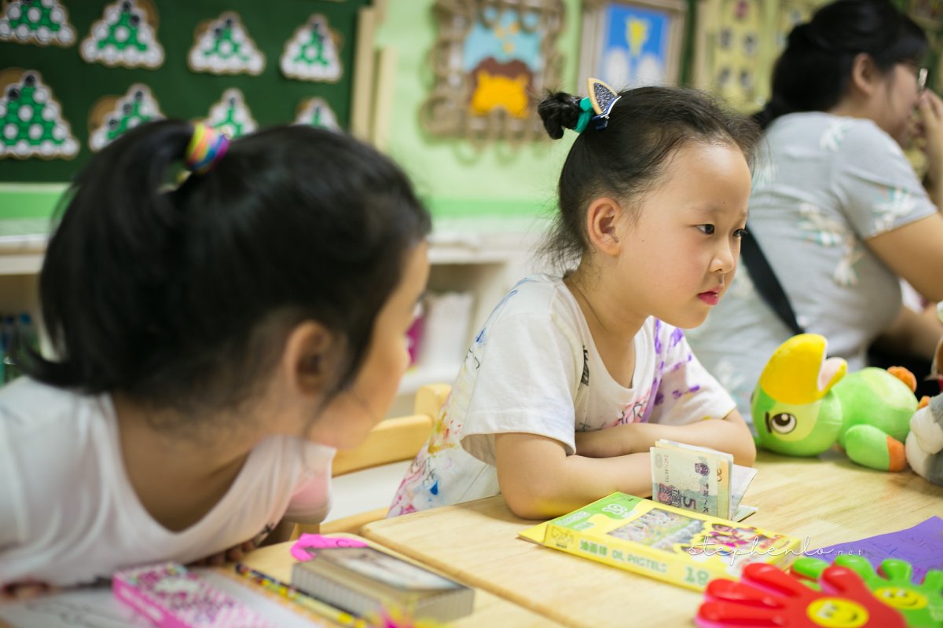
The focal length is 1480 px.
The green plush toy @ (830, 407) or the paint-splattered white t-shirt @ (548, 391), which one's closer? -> paint-splattered white t-shirt
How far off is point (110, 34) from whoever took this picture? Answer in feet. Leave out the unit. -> 5.7
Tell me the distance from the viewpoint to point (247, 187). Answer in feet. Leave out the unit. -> 3.0
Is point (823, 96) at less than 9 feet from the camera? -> Yes
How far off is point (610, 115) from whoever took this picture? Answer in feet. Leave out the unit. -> 4.0
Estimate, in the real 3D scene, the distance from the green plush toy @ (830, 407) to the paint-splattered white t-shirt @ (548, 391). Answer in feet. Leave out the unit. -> 1.1
